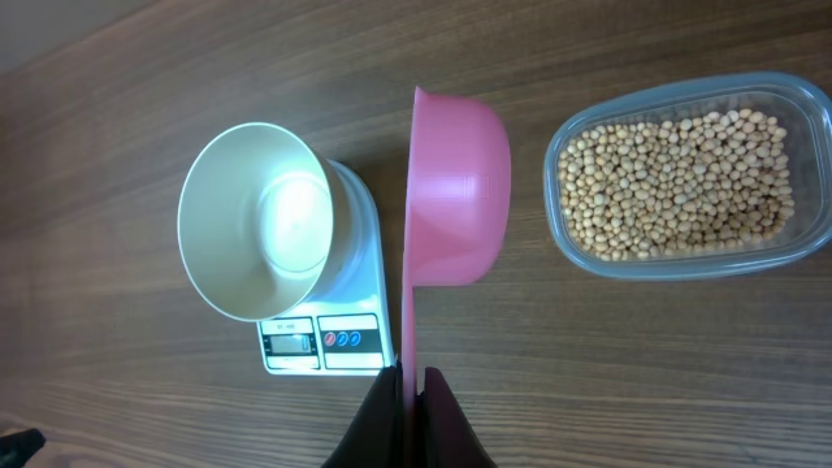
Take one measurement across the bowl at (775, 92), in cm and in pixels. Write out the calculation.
True span ~ 12.3 cm
Edges: (681, 81), (699, 277)
Span in pixels = sqrt((699 - 681)**2 + (277 - 81)**2) = 197 px
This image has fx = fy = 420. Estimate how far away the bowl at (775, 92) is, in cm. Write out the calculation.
Depth = focal length * true span / span in pixels = 420 * 12.3 / 197 = 26.2 cm
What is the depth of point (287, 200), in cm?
41.7
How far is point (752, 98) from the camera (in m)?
0.26
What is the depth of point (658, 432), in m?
0.32
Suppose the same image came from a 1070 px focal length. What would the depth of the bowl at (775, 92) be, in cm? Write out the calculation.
Depth = focal length * true span / span in pixels = 1070 * 12.3 / 197 = 66.8 cm
